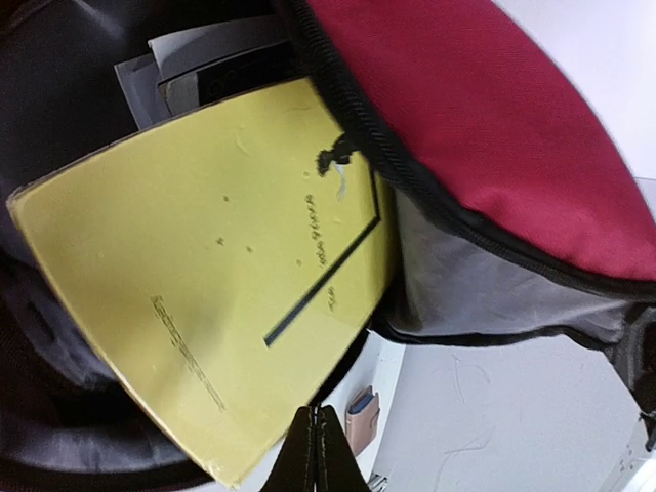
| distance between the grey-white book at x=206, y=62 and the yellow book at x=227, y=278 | 10 centimeters. |
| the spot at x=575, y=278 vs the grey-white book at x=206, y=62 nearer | The spot at x=575, y=278. |
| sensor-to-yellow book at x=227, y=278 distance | 12 centimeters. |
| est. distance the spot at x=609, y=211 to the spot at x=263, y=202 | 12 centimeters. |
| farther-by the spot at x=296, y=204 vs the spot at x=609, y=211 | 6 centimeters. |
